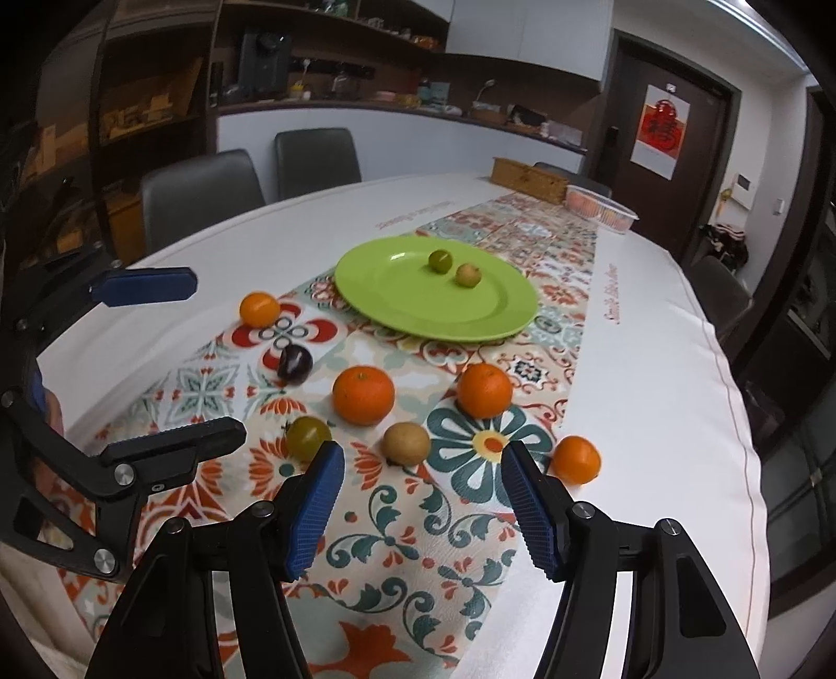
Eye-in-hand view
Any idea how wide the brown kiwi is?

That'd be about 2.9 cm.

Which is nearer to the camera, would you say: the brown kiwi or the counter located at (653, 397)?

That's the brown kiwi.

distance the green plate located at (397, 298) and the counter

Just about 28.9 cm.

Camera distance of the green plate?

It's 32.1 cm away.

